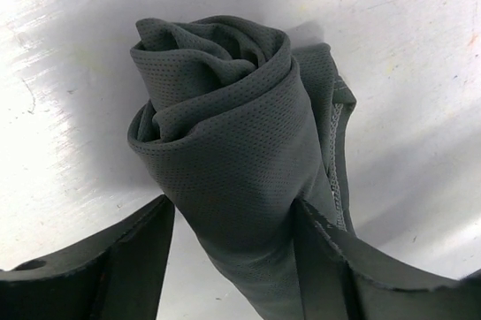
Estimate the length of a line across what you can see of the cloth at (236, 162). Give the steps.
Actual size ≈ 10.3 cm
Edge pixels: (229, 279), (246, 20)
Size in the image = √((246 - 229)² + (279 - 20)²) = 260 px
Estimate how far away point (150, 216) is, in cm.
11.6
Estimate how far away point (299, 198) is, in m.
0.14
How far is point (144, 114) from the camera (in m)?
0.12
